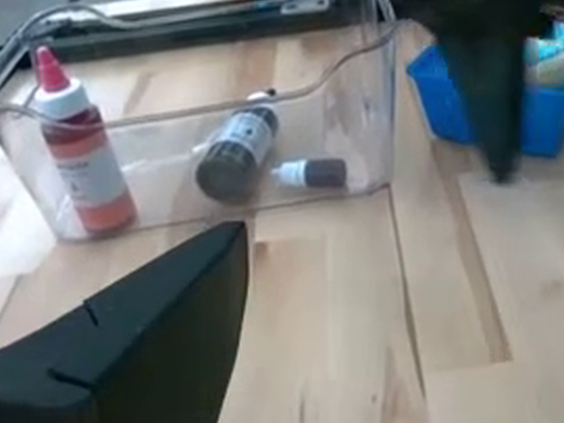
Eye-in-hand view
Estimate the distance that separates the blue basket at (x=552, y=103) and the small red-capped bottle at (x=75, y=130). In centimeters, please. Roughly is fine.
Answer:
29
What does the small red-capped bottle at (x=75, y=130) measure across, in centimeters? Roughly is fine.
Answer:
3
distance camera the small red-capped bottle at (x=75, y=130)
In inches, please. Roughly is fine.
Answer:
15
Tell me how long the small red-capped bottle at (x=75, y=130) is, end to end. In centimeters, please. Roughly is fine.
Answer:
12
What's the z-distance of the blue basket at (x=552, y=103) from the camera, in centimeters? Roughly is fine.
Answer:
42
